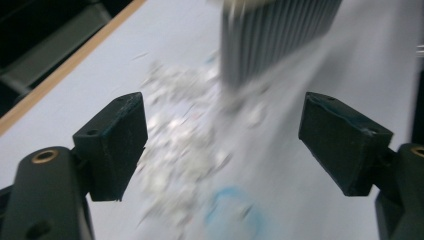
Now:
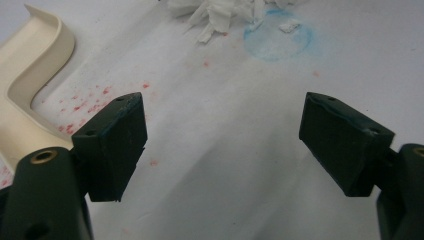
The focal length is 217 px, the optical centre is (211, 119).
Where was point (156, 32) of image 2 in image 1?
[132, 215]
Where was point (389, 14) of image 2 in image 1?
[315, 194]
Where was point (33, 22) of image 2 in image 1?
hidden
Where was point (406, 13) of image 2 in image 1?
[327, 193]
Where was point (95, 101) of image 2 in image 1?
out of view
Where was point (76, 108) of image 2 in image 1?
out of view
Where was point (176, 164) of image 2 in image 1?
out of view
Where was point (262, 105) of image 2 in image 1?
out of view
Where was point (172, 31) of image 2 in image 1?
[146, 214]
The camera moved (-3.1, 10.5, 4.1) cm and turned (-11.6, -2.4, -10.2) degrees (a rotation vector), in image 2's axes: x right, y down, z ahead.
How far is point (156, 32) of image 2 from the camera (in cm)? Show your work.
Same point in image 1: (132, 215)
Lens distortion: small
Corrected for the turn = (132, 215) rotated by (11.6, 2.4, 10.2) degrees = (136, 152)
Disparity in y = 152 - 32 = 120 px
Pixels from centre = 152 - 119 = 33 px
Depth = (focal length * move down - pixels from centre * move ahead) / disparity = (217 * 10.5 - 33 * 4.1) / 120 = (2278.5 - 135.3) / 120 = 2143.2 / 120 = 17.9 cm
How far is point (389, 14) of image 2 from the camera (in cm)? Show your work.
Same point in image 1: (315, 194)
Lens distortion: small
Corrected for the turn = (315, 194) rotated by (11.6, 2.4, 10.2) degrees = (310, 166)
Disparity in y = 166 - 14 = 152 px
Pixels from centre = 166 - 119 = 47 px
Depth = (focal length * move down - pixels from centre * move ahead) / disparity = (217 * 10.5 - 47 * 4.1) / 152 = (2278.5 - 192.7) / 152 = 2085.8 / 152 = 13.7 cm
